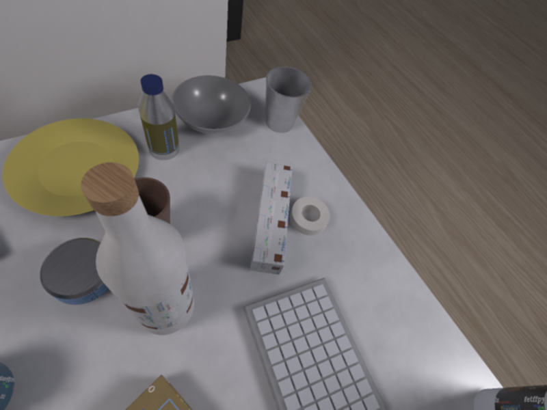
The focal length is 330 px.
3D dist the can @ (73, 272) to the box @ (272, 220) (millimetres):
276
measured distance the bottle @ (158, 119) to the plate @ (63, 164) (millimetres):
186
lens-to-plate @ (63, 164) distance (millimetres):
544
